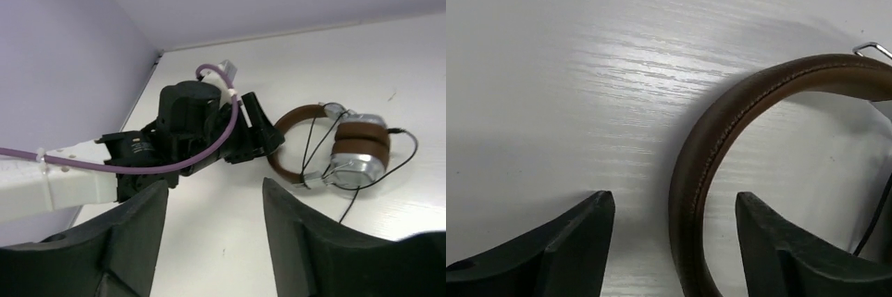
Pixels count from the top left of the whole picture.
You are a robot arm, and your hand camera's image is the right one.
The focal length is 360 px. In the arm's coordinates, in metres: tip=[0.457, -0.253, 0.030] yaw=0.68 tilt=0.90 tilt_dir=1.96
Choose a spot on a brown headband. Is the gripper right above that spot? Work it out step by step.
Brown headband: at (694, 163)
Going straight down, the gripper lands at: (673, 198)
Offset right in the picture ≈ 0.004 m
Offset up in the picture ≈ 0.015 m
Picture right, in the arm's axes = (cos(yaw), sin(yaw)) = (cos(0.68), sin(0.68)) = (0.778, 0.629)
Picture up, in the arm's axes = (-sin(yaw), cos(yaw)) = (-0.629, 0.778)
Move = offset right × picture right + offset up × picture up = 0.004 × (0.778, 0.629) + 0.015 × (-0.629, 0.778) = (-0.006, 0.014) m
New position = tip + move = (0.457, -0.253) + (-0.006, 0.014) = (0.451, -0.239) m
Distance to move = √((-0.006)² + 0.014²) = 0.015 m
Lined up (within 0.02 m)? 0.015 < 0.02, so yes
